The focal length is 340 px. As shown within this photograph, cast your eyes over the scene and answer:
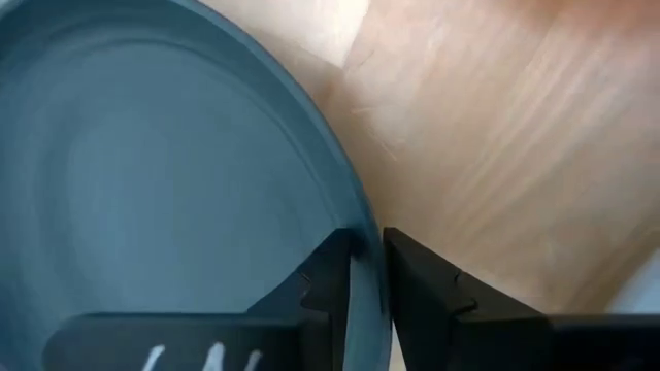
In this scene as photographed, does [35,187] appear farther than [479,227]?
Yes

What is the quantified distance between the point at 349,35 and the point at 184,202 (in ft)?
0.285

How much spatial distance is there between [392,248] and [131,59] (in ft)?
0.368

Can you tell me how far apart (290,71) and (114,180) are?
85 millimetres

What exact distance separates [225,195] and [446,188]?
7.9 cm

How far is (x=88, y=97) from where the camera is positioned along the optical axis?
0.127 metres

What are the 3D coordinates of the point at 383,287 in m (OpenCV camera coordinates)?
(0.016, 0.030, 0.103)

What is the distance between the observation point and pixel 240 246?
128 millimetres

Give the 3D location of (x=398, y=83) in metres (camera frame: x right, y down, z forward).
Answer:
(0.021, -0.034, 0.107)

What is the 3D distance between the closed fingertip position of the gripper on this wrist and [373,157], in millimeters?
31

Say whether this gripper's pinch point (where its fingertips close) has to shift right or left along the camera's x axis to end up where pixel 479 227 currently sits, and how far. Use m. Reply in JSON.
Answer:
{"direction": "right", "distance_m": 0.038}

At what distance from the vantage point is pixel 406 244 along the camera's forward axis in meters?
0.091

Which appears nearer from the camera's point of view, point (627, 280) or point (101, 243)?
point (627, 280)

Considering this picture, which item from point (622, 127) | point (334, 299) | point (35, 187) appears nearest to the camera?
point (334, 299)

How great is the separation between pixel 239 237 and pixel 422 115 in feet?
0.260

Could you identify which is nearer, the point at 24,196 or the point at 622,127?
the point at 622,127

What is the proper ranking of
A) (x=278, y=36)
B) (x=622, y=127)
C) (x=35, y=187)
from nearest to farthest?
(x=622, y=127) → (x=278, y=36) → (x=35, y=187)

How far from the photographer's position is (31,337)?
152 mm

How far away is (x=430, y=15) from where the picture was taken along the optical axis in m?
0.099

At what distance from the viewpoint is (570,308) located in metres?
0.102

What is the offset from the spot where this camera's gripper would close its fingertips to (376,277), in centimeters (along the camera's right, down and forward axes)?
(0.4, 0.9, -0.5)

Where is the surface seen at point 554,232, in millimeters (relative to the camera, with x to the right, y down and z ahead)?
(69, 13, 103)

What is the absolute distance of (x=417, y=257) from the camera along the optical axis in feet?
0.272

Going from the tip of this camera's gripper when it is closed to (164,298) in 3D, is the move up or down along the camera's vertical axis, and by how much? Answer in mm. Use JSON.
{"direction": "down", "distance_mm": 27}

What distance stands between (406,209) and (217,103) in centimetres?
7.6

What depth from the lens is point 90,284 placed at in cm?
14.9

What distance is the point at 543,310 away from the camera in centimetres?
10.6
